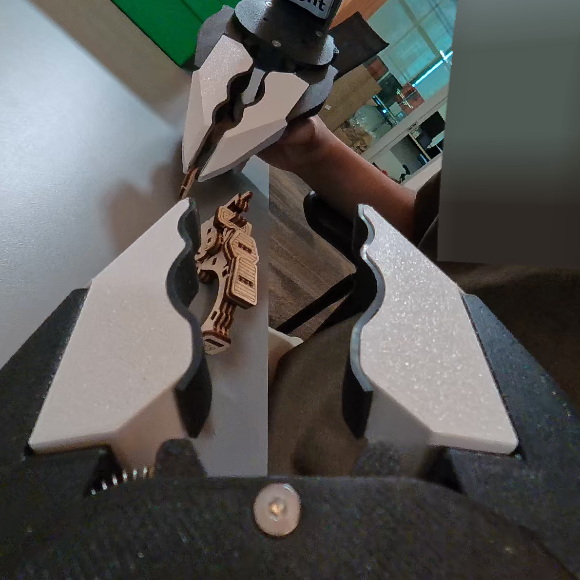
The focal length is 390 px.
[request] Order the surface at (39, 211) and the surface at (401, 300) by distance to the camera: which is closest?
A: the surface at (39, 211) B: the surface at (401, 300)
[reply] B
[request] The surface at (207, 28) is how far from the camera?
A: 0.410 meters B: 0.225 meters C: 0.068 meters D: 0.124 meters
[reply] B
[request] What is the depth value of the surface at (329, 414)?
A: 0.280 meters B: 0.157 meters C: 0.500 meters
[reply] A
